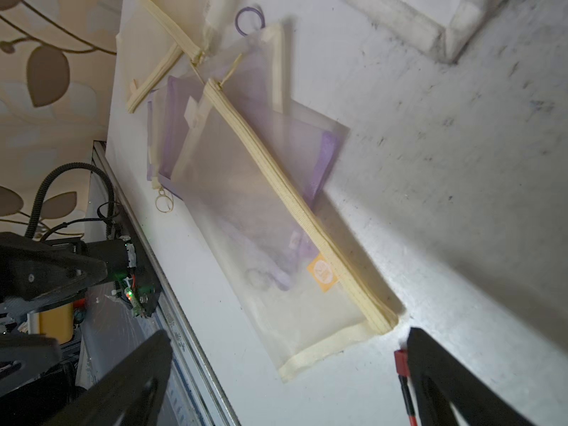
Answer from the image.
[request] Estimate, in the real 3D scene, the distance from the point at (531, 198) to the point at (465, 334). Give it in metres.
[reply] Approximately 0.068 m.
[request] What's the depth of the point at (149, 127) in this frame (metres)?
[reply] Around 0.356 m.
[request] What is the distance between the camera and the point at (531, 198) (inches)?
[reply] Around 4.1 in.
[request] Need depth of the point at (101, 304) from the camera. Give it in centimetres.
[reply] 60.2 cm, roughly.
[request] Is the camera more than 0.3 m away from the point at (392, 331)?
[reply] Nope
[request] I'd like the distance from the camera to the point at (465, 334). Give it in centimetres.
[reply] Roughly 12.3 cm from the viewpoint.
